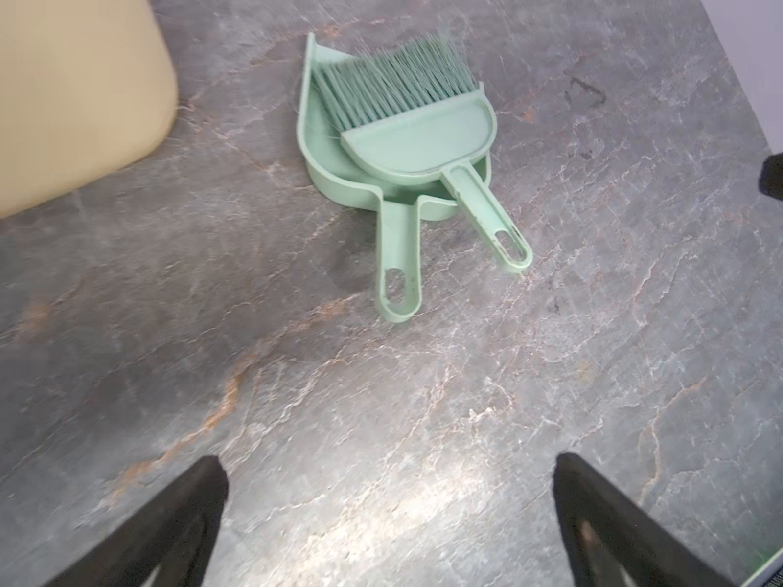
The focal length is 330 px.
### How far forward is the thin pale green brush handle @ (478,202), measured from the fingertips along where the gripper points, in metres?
0.16 metres more.

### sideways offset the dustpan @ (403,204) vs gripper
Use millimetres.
18 millimetres to the right to line up with the dustpan @ (403,204).

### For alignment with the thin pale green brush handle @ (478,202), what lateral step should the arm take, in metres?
That's 0.07 metres to the right.

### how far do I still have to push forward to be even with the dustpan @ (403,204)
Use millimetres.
About 167 millimetres.

